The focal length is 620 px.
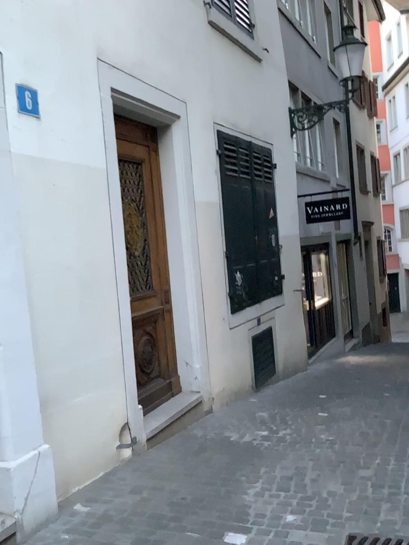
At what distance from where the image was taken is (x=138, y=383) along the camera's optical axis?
4.82 meters

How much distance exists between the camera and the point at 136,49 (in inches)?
189

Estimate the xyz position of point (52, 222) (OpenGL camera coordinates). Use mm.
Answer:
(-913, 301, -3668)

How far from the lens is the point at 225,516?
3385mm

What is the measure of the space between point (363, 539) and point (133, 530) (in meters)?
1.17

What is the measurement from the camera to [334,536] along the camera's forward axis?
3.12 m

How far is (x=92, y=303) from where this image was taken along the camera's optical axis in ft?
13.5

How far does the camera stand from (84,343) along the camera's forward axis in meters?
3.97

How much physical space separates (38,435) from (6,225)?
3.86 feet

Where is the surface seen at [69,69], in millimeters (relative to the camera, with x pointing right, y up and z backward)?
(-858, 1292, -3909)

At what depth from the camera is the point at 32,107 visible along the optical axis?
139 inches

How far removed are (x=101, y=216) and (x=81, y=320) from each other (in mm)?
777

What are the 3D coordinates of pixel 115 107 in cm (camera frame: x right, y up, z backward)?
(-67, 126, -467)

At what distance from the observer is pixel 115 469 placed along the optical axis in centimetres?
419

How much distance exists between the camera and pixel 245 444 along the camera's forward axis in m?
4.71
